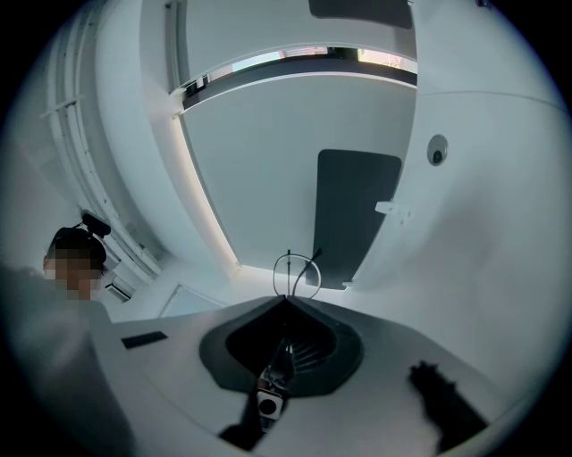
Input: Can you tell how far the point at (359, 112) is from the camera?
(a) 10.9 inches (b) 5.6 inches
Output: a
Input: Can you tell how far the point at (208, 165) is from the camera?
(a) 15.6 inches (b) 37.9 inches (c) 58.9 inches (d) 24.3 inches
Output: d
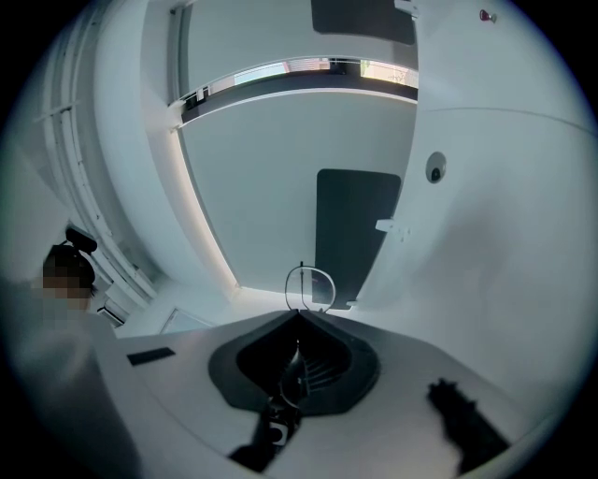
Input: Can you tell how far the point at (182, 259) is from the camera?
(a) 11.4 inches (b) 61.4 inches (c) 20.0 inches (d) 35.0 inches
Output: d
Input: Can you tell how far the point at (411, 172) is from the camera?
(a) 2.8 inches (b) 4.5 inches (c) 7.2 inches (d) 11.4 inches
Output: d
